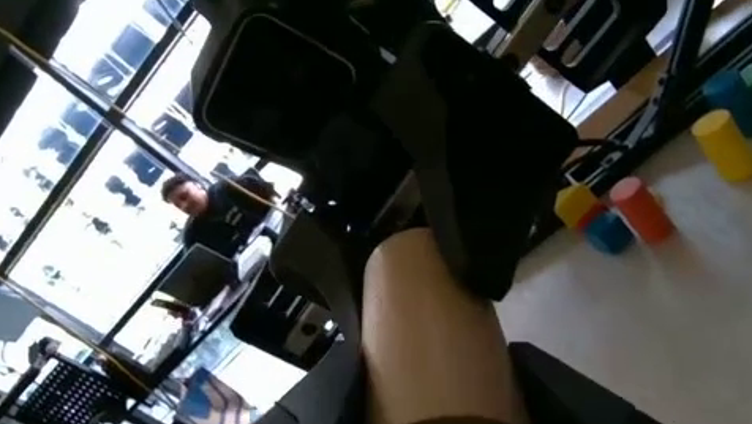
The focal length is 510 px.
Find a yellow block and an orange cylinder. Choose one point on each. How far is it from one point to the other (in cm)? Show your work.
Yellow block: at (725, 147), depth ≈ 42.9 cm
Orange cylinder: at (631, 196), depth ≈ 45.1 cm
Difference in the image plane ≈ 8.0 cm
Depth difference = 45.1 − 42.9 = 2.2 cm
Total distance = √(difference in the image plane² + depth difference²) = √(8.0² + 2.2²) = 8.3 cm
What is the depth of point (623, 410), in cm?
7.3
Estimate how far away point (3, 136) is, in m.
3.107
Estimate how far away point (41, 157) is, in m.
3.197
